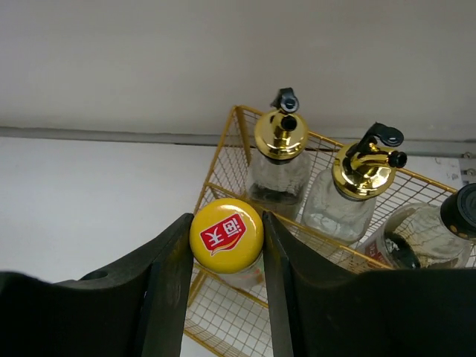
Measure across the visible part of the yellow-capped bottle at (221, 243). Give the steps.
Actual size ≈ 2.9 cm
Opposite edges: (190, 243), (262, 243)
Size in the image = 262 - 190 = 72 px
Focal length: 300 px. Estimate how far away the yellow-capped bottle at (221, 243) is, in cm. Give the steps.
Depth = focal length × actual size / size in the image = 300 × 2.9 / 72 = 12.1 cm
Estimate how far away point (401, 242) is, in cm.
24.3
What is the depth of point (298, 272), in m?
0.074
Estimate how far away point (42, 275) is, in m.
0.483
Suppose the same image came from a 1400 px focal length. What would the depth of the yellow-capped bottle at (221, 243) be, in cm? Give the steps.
Depth = focal length × actual size / size in the image = 1400 × 2.9 / 72 = 56.4 cm
